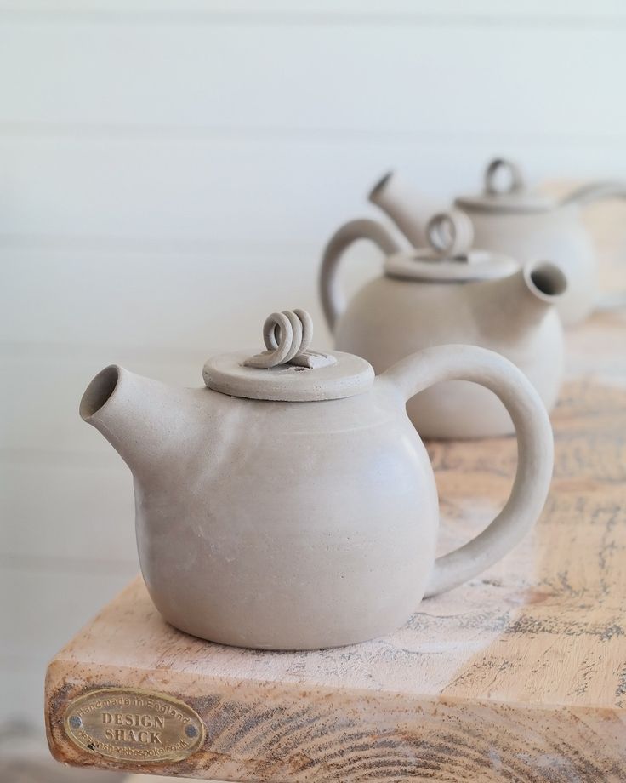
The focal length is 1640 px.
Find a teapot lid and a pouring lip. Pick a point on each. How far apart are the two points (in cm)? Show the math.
Teapot lid: pixel (289, 366), depth ≈ 74.0 cm
Pouring lip: pixel (99, 391), depth ≈ 72.5 cm
Offset across the image ≈ 8.5 cm
Depth offset = 74.0 - 72.5 = 1.5 cm
Total distance = sqrt(offset across the image^2 + depth offset^2) = sqrt(8.5^2 + 1.5^2) = 8.6 cm
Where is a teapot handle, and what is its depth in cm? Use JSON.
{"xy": [526, 449], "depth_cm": 78.3}
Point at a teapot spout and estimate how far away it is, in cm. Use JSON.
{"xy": [131, 414], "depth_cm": 71.2}
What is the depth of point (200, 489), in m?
0.708
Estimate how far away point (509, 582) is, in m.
0.818
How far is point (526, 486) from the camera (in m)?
0.786
